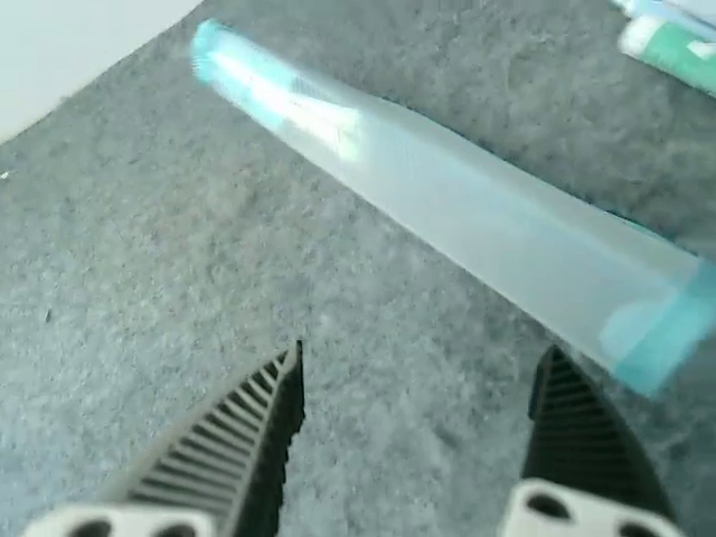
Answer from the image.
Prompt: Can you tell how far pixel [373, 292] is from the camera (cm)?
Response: 26.0 centimetres

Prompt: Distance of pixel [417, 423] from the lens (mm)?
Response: 235 millimetres

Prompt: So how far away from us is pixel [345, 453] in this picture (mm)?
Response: 245 millimetres

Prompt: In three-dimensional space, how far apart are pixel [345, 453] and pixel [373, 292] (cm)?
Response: 8.0 centimetres

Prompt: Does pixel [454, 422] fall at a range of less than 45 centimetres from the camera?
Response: Yes

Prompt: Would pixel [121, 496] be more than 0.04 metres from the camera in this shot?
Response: Yes

